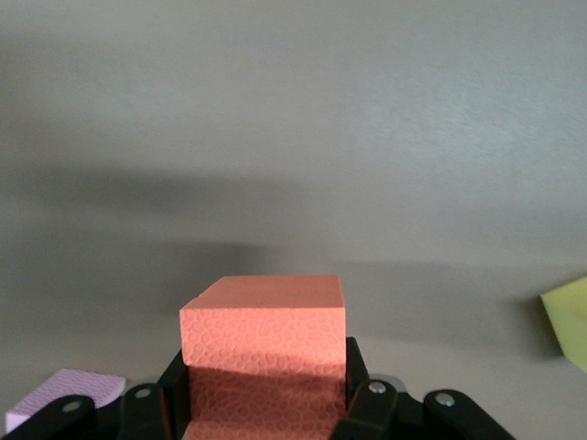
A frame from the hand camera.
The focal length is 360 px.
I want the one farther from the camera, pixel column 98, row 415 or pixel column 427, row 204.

pixel column 427, row 204

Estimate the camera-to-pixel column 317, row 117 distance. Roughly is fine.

27 cm

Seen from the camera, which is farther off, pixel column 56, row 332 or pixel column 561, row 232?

pixel column 56, row 332

